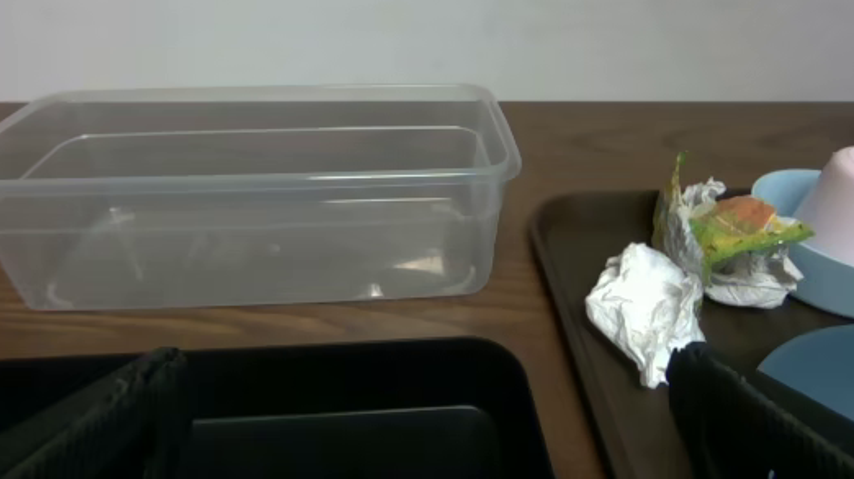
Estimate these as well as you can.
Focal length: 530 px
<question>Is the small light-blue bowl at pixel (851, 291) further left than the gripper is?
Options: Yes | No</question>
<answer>No</answer>
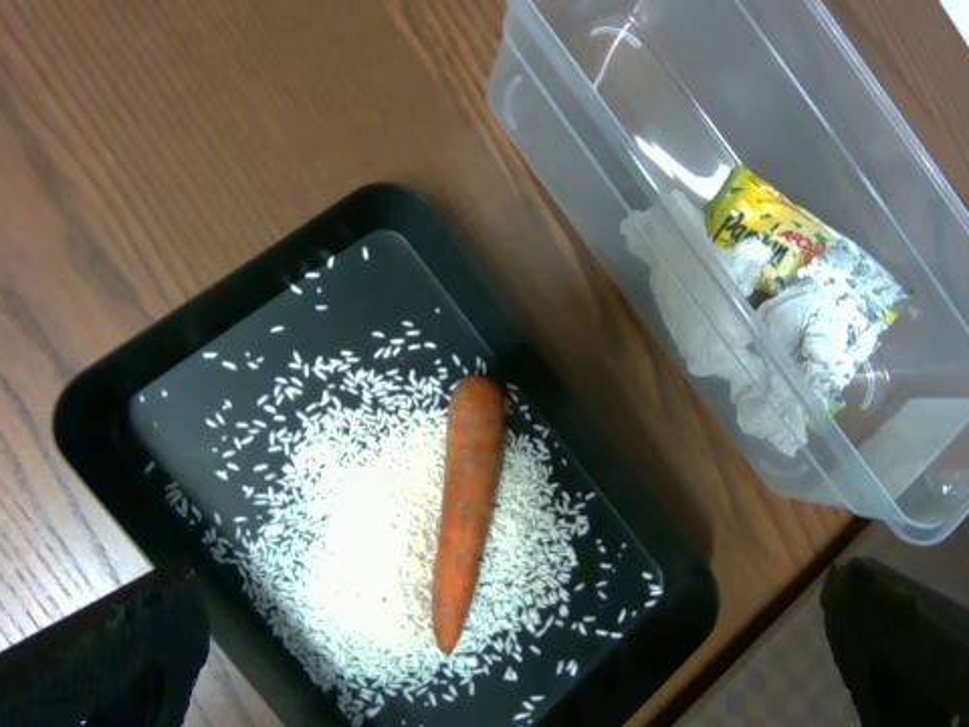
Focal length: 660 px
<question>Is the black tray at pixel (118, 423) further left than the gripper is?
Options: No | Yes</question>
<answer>Yes</answer>
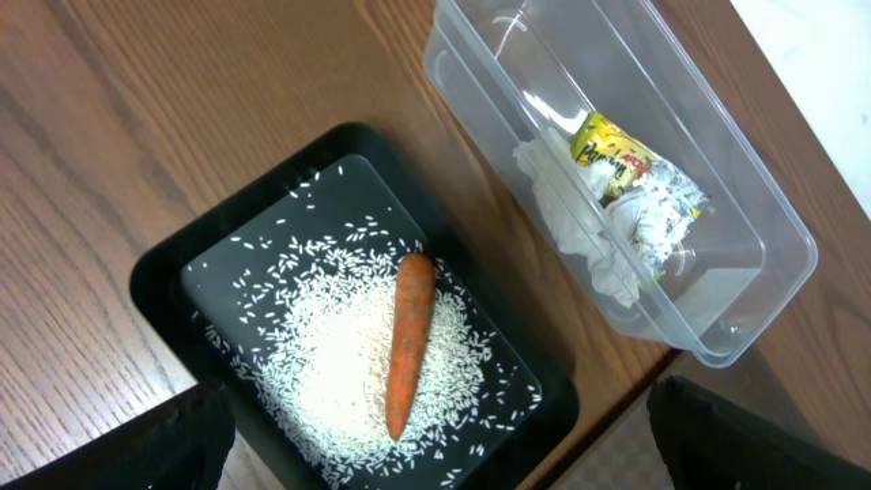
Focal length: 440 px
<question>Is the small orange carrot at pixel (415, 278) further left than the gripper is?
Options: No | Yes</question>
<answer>Yes</answer>
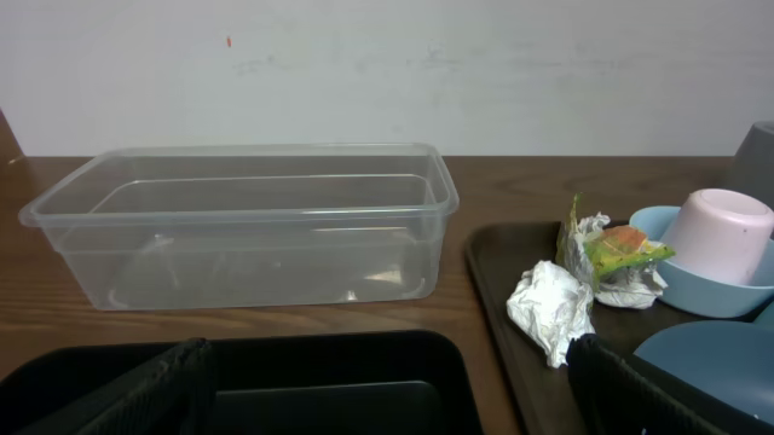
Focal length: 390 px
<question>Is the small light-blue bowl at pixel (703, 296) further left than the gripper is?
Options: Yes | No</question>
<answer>No</answer>
